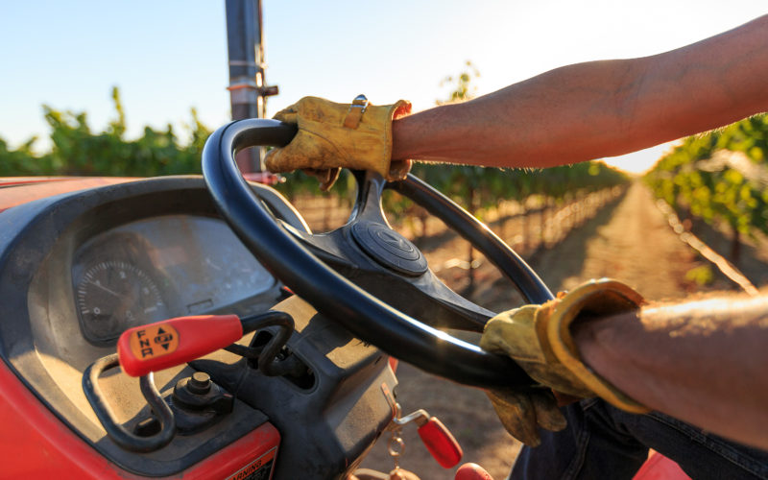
(1) Measure the width of the gauge dial from the image. Answer in cm. Roughly is fine.
Solution: Looks like 10 centimeters.
